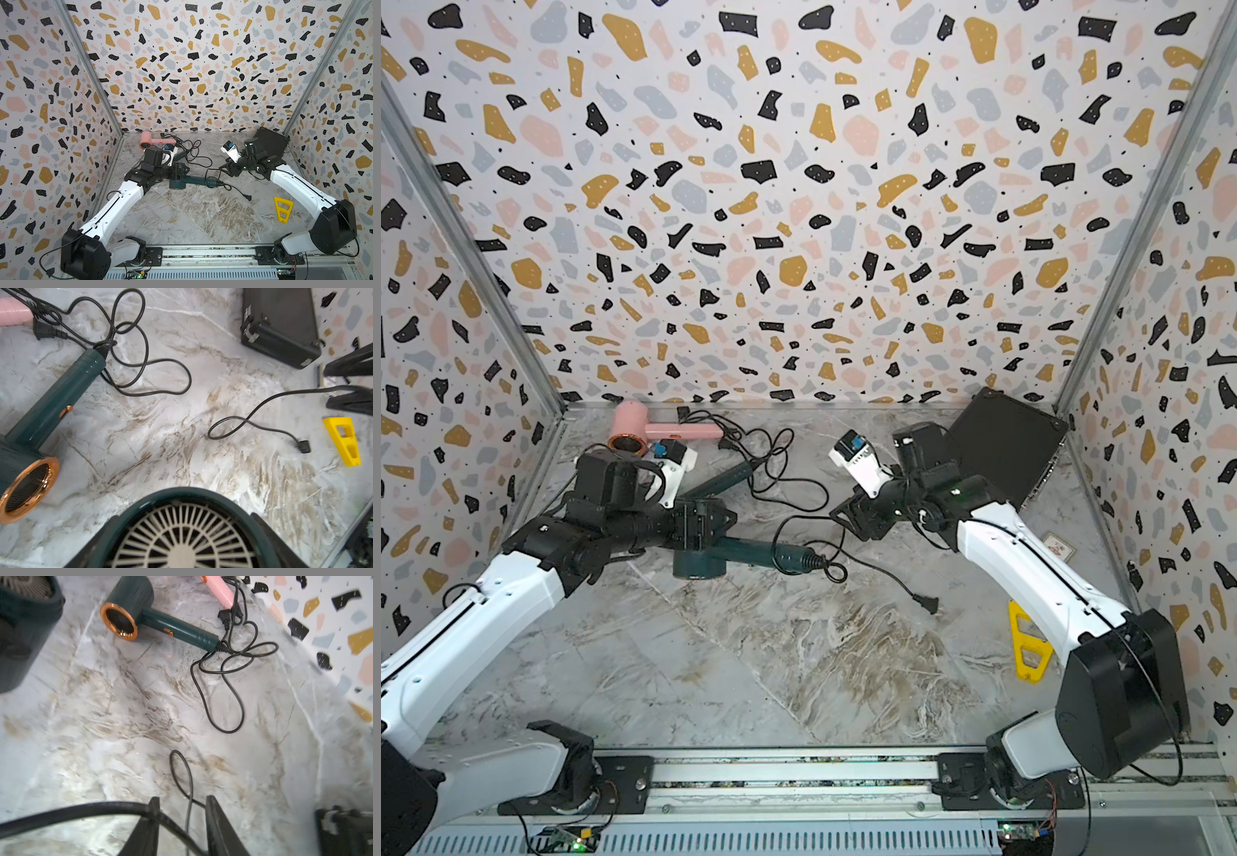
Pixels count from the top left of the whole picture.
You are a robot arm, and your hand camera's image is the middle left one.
What is the depth separation between the surface at (172, 496) and the surface at (269, 488), the farther of the two? Answer: approx. 9.9 inches
Is the surface at (125, 343) less than 20 inches out from the lens? Yes or no? Answer: yes
Would you say the surface at (154, 437) lies more than 5 inches from where the camera is? Yes or no? Answer: yes
